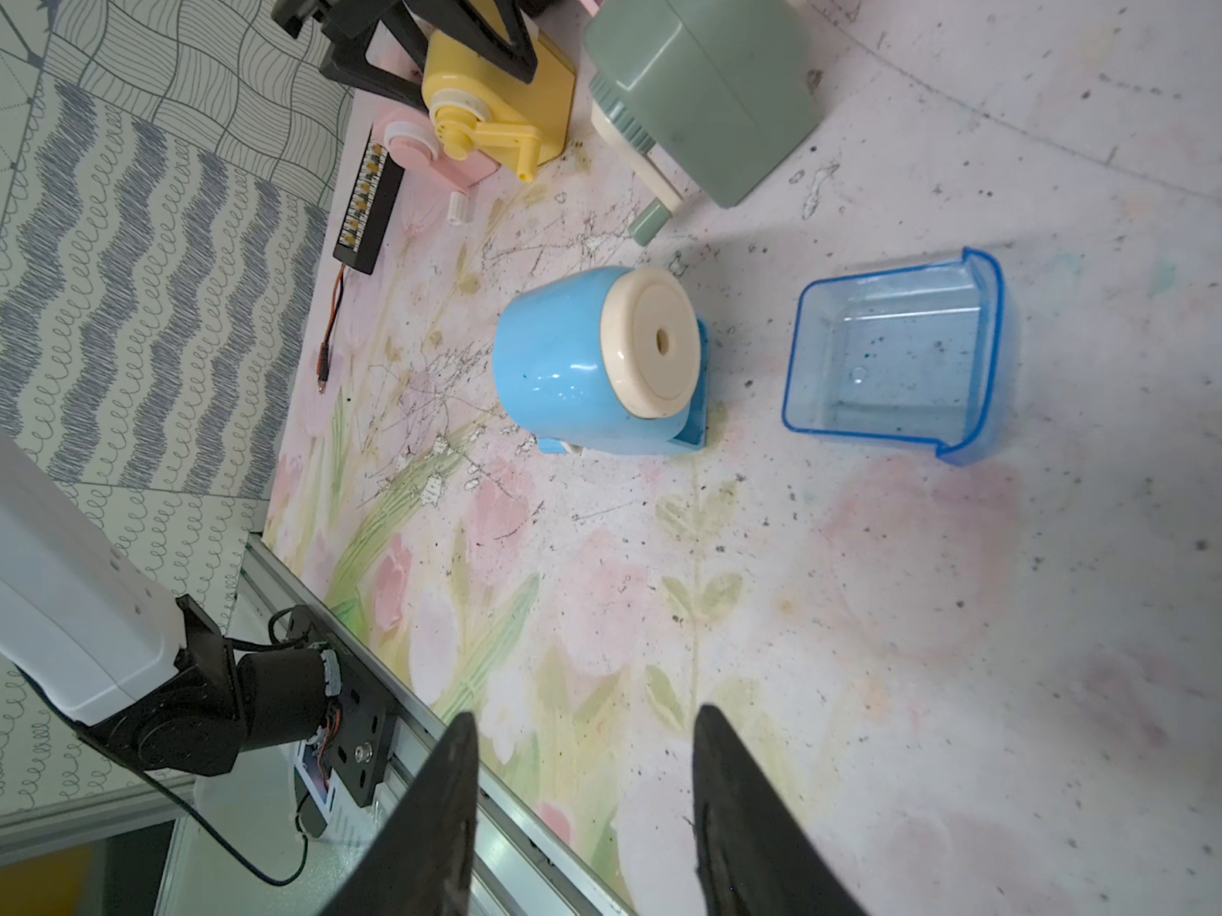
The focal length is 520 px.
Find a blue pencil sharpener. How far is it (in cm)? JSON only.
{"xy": [583, 360], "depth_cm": 17.3}
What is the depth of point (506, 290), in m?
0.353
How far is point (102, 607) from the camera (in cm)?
27.7
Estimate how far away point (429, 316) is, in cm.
42.1
